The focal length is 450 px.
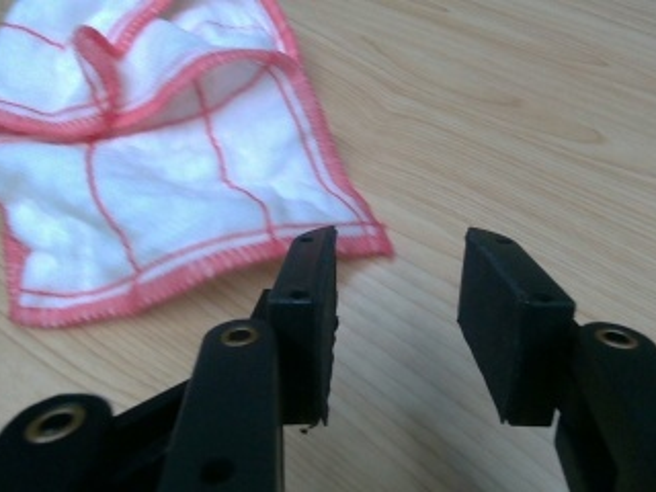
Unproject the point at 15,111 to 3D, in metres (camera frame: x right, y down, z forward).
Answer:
(-0.113, -0.049, 0.169)

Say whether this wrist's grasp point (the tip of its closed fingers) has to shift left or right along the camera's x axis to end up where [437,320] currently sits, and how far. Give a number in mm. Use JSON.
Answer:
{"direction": "right", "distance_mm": 22}

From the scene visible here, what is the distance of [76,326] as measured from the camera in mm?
154

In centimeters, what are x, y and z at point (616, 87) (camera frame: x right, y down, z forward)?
(15.2, -8.4, 22.4)

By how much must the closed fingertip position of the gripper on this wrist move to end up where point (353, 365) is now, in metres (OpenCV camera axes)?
(-0.008, 0.032, 0.030)

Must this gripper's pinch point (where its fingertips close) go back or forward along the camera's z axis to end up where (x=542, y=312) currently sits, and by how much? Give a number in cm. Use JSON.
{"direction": "back", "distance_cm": 4.1}

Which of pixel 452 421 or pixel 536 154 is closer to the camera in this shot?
pixel 452 421

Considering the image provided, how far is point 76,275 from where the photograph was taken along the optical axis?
15.6 cm

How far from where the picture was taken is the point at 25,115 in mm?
169

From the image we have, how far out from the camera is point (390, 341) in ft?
0.480

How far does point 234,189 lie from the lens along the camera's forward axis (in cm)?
16.2

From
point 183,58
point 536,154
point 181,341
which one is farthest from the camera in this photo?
point 536,154

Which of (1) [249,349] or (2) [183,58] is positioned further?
(2) [183,58]

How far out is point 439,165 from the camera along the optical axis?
0.633 ft

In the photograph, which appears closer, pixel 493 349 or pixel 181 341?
pixel 493 349

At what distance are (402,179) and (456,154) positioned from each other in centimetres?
3.0

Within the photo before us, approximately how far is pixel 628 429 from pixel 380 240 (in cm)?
11.8

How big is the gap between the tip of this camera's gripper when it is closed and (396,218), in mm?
68

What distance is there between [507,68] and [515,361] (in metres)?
0.208

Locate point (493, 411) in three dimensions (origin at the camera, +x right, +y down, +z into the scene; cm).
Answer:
(5.0, 5.0, 13.2)

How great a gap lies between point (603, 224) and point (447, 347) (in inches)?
3.43

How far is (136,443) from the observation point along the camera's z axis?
0.210 feet

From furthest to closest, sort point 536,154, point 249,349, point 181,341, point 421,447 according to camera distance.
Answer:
point 536,154 > point 181,341 > point 421,447 > point 249,349

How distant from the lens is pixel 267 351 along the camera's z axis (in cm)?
6.8

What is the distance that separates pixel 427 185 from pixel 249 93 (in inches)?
3.18

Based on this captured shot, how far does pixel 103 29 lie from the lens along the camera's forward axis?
19.1 centimetres

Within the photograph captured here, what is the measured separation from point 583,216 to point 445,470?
11.5cm
